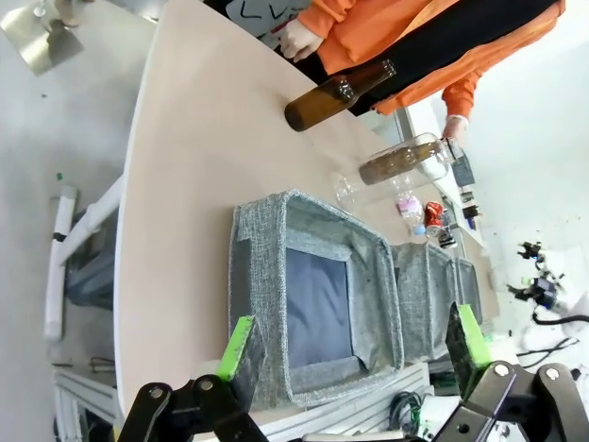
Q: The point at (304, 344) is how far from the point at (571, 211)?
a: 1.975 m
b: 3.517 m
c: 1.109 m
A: b: 3.517 m
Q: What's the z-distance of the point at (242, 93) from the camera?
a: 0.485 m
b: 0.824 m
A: a: 0.485 m
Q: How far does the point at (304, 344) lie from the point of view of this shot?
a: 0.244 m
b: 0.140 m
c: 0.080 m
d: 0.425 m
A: d: 0.425 m
